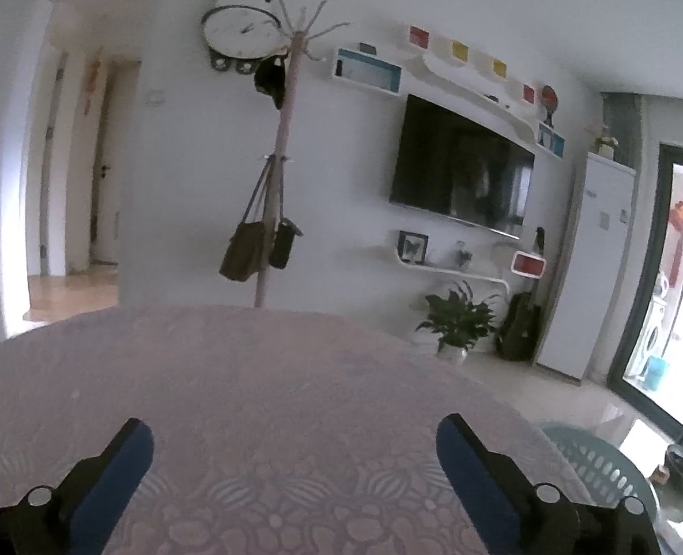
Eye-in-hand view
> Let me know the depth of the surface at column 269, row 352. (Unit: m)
0.353 meters from the camera.
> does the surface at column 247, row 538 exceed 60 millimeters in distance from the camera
yes
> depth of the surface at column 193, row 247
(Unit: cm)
162.3 centimeters from the camera.
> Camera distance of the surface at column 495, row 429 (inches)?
Around 11.3 inches.
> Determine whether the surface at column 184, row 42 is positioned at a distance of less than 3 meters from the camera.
yes
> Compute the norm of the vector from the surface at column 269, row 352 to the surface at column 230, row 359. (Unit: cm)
It's about 4.4 centimeters.
